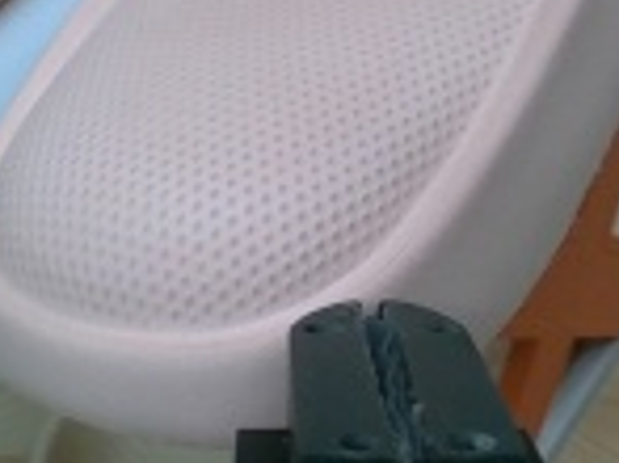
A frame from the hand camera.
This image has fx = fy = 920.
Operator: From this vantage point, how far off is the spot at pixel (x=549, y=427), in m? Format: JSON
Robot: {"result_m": 0.292}
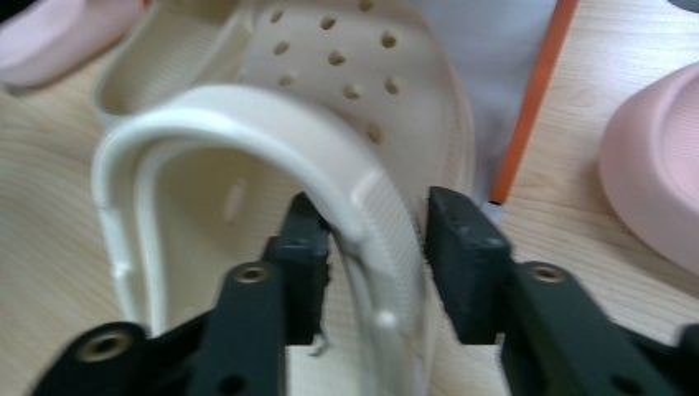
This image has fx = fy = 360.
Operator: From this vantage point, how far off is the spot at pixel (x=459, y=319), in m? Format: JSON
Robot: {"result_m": 0.077}
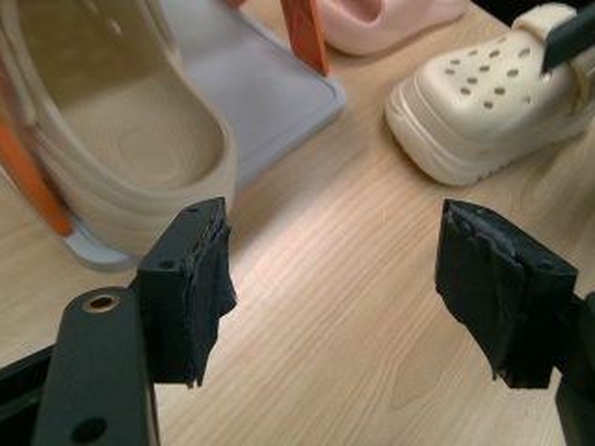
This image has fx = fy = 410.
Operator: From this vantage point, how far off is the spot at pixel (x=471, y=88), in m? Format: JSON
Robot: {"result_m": 0.290}
